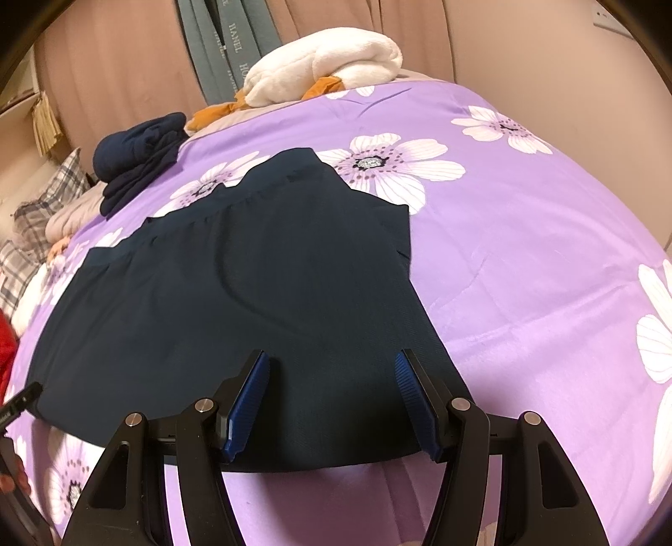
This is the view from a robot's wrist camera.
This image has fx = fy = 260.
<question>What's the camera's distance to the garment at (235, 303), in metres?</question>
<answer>approx. 0.148m</answer>
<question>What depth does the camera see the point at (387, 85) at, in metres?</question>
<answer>approx. 0.477m</answer>
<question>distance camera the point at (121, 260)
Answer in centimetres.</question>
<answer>approx. 25.4cm</answer>
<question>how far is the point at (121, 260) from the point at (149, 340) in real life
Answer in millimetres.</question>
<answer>approx. 202mm</answer>
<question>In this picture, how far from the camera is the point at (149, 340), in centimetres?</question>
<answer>approx. 14.2cm</answer>
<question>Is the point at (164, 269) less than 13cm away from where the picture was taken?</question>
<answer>no</answer>
